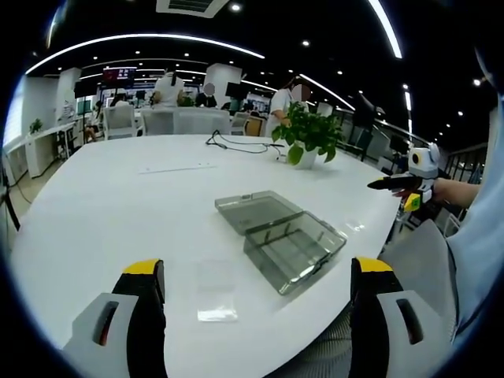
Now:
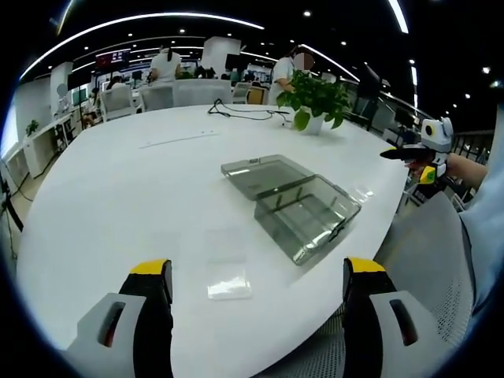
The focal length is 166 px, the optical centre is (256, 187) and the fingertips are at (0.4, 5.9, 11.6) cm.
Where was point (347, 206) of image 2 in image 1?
[335, 240]
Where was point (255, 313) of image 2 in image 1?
[241, 337]
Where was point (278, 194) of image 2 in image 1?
[266, 230]
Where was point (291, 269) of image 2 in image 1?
[276, 299]
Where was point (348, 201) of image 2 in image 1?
[334, 236]
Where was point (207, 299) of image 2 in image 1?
[197, 322]
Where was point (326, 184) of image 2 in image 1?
[313, 220]
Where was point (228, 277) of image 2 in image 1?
[217, 304]
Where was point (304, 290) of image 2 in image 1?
[287, 317]
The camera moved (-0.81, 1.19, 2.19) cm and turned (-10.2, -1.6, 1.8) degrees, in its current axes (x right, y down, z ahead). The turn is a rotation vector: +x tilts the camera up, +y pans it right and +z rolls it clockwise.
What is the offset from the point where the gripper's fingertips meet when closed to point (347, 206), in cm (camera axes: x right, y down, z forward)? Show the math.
In image 1: (335, 240)
Lens distortion: too large to triangulate
Depth by eye ≈ 27.5 cm
Right of the camera ≈ 17.1 cm
Down from the camera ≈ 3.5 cm
Offset = (right, down, depth) - fingertips = (17.1, 3.5, 27.5) - (0.4, 5.9, 11.6) = (16.7, -2.4, 15.9) cm
Would the fingertips close on that exact spot? no
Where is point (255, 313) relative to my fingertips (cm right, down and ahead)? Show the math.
In image 1: (241, 337)
Lens distortion: too large to triangulate
Depth by eye ≈ 14.6 cm
Right of the camera ≈ -0.1 cm
Down from the camera ≈ 14.0 cm
Offset = (right, down, depth) - fingertips = (-0.1, 14.0, 14.6) - (0.4, 5.9, 11.6) = (-0.5, 8.1, 3.0) cm
Would the fingertips close on that exact spot? no
